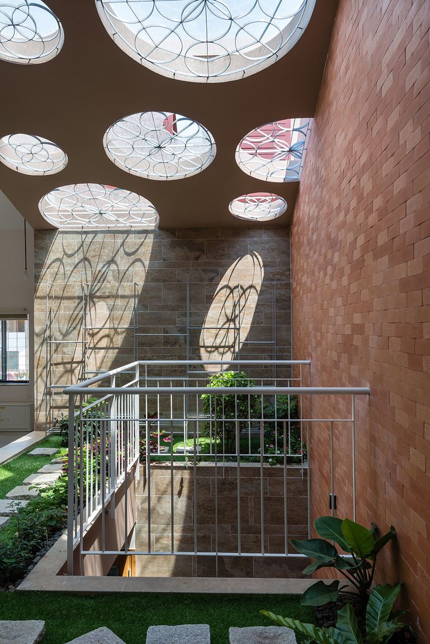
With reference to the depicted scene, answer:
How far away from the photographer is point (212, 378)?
5594 millimetres

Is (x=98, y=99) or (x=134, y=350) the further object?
(x=134, y=350)

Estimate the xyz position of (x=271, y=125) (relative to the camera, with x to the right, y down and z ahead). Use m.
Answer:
(0.64, -2.24, 5.09)

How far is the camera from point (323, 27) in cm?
368

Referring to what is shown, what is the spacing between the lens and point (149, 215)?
689cm

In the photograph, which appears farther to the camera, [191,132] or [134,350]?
[134,350]

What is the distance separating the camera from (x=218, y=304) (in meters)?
6.88

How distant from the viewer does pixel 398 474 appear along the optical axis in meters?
2.05

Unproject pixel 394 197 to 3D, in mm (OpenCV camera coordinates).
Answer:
(856, -594, 2127)

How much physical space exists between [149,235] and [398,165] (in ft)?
17.2

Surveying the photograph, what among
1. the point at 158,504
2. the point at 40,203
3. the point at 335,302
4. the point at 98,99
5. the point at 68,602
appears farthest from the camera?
the point at 40,203

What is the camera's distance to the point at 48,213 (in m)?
6.81

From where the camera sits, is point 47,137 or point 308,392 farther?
point 47,137

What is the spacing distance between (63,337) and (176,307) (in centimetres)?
186

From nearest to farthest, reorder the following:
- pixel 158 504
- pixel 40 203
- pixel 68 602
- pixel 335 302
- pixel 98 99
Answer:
pixel 68 602 < pixel 335 302 < pixel 98 99 < pixel 158 504 < pixel 40 203

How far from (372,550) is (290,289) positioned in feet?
16.7

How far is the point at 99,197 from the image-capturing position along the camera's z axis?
21.3 feet

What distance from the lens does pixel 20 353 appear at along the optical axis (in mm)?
8438

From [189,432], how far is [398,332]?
4817mm

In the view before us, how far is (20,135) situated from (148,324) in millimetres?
3067

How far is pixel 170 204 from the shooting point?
20.6ft

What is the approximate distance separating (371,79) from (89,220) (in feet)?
17.3

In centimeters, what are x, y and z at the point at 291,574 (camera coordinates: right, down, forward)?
(84, 277, 490)
